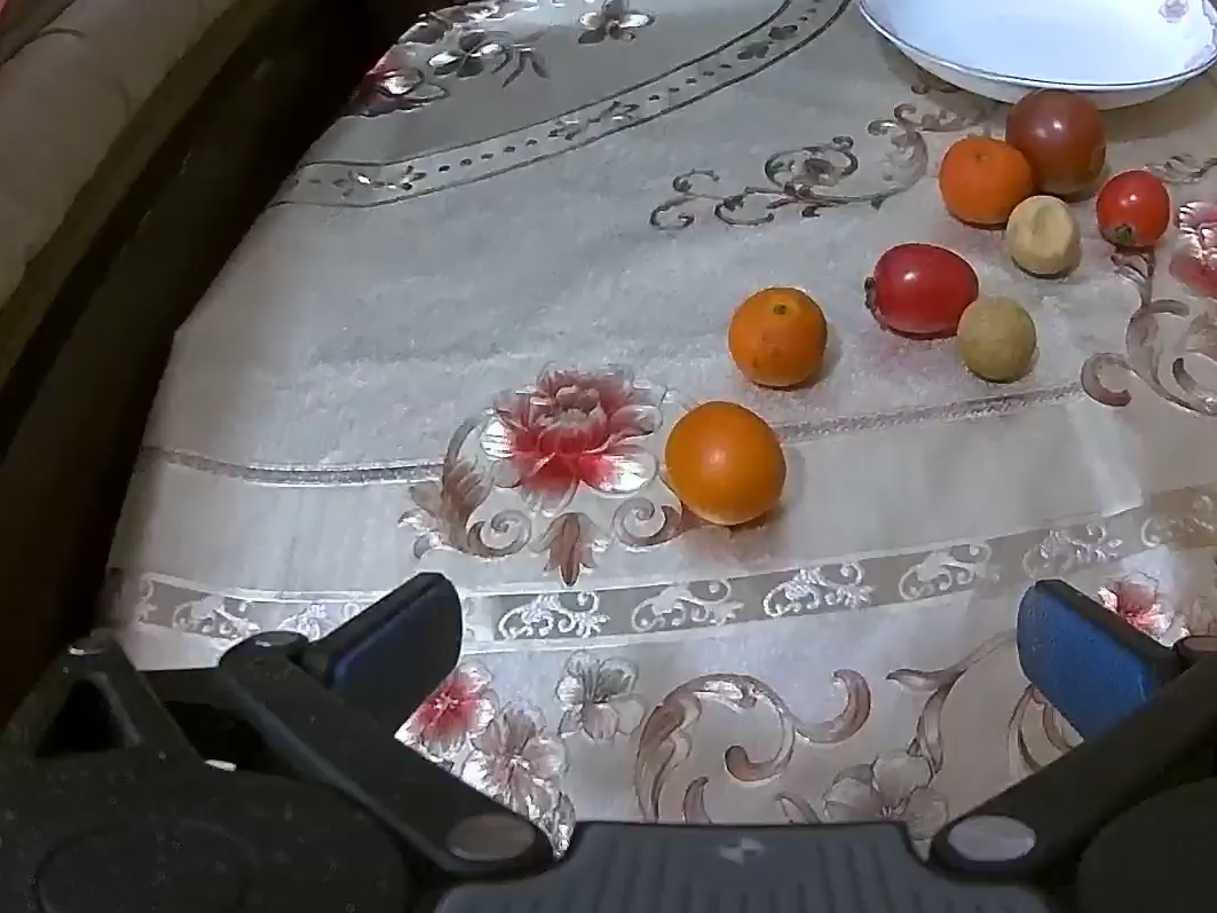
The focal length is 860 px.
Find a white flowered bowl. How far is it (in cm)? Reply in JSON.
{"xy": [1002, 12], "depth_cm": 41.1}
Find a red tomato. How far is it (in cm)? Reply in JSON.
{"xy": [918, 291], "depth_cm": 26.8}
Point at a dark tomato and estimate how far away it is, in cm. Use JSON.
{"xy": [1059, 131], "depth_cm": 30.0}
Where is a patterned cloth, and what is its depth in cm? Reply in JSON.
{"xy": [448, 353], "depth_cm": 29.1}
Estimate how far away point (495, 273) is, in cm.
31.8
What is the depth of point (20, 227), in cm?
19.9
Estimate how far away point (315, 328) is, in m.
0.299
